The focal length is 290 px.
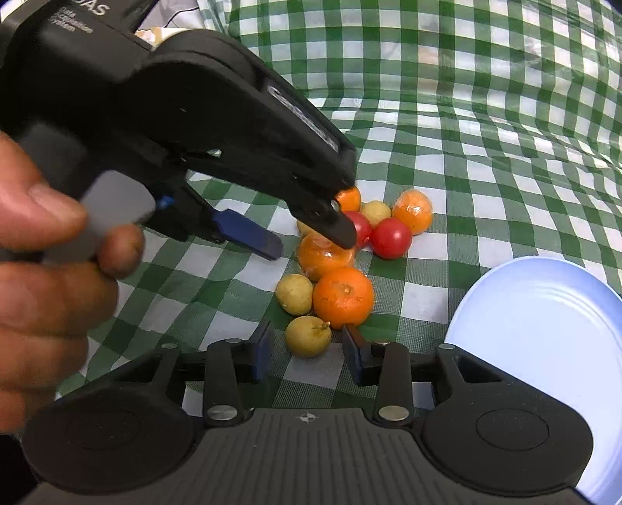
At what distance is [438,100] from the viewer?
392mm

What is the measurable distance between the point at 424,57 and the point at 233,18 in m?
0.341

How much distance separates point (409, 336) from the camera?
6.85 inches

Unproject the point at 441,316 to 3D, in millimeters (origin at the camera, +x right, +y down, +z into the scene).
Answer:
(90, 39, 181)

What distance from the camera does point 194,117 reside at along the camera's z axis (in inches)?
2.82

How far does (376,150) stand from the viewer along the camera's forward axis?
316 millimetres

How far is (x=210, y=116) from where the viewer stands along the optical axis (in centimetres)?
7.2

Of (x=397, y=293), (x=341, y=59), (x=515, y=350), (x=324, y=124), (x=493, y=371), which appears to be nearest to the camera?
(x=493, y=371)

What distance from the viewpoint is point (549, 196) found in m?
0.238

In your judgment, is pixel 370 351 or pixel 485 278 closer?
pixel 370 351

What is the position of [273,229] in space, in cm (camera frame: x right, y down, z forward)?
(-3.1, -2.6, 25.2)

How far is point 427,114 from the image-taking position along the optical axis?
36.8cm

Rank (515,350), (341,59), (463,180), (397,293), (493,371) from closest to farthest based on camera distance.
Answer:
1. (493,371)
2. (515,350)
3. (397,293)
4. (463,180)
5. (341,59)

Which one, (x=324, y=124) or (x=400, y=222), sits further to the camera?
(x=400, y=222)

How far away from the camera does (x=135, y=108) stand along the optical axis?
65 mm

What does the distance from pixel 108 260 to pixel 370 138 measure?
0.334 metres

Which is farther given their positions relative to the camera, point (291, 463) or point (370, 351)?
point (370, 351)

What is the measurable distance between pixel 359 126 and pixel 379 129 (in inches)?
1.15

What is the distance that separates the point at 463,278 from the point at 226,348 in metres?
0.182

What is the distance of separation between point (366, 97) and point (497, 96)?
228 mm

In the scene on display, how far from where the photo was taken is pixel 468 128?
0.332 m

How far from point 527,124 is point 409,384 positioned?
0.508m

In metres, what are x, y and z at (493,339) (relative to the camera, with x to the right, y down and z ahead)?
(0.120, 0.052, 0.156)
